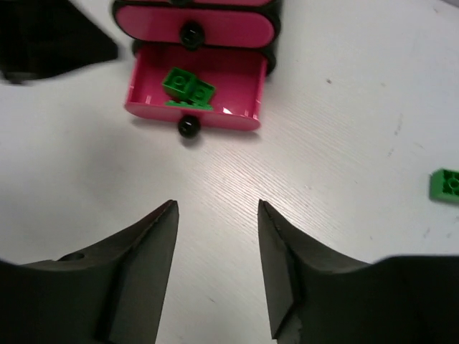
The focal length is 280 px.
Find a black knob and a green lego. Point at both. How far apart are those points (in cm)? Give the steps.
Black knob: pixel (191, 32), depth ≈ 30.7 cm
Green lego: pixel (443, 179), depth ≈ 32.3 cm
Difference across the image ≈ 33.3 cm
Depth difference = 32.3 - 30.7 = 1.6 cm
Distance = √(difference across the image² + depth difference²) = √(33.3² + 1.6²) = 33.3 cm
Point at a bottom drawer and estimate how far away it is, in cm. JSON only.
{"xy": [237, 72], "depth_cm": 39.1}
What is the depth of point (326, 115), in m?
0.378
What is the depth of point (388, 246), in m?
0.325
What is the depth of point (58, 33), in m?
0.188
